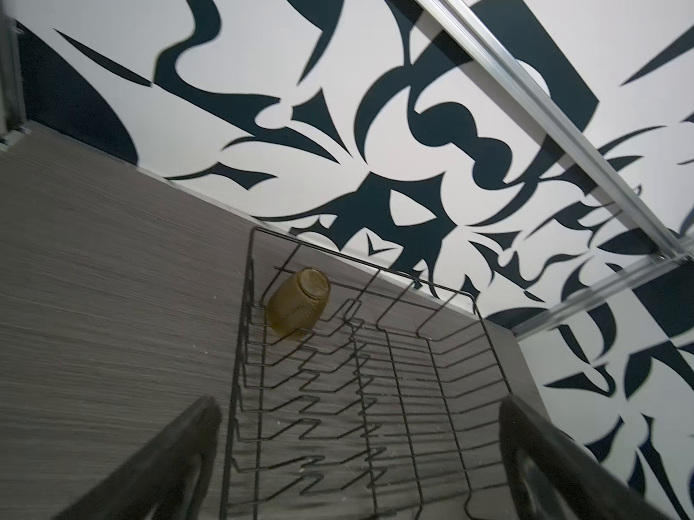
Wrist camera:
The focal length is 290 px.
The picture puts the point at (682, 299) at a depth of 643 millimetres.
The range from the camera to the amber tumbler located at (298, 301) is 376 millimetres.
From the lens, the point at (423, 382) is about 550 millimetres away.
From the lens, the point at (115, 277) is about 358 millimetres away.
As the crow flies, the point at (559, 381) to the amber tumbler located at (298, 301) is 826 millimetres.
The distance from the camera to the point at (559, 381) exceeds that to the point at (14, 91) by 410 millimetres.
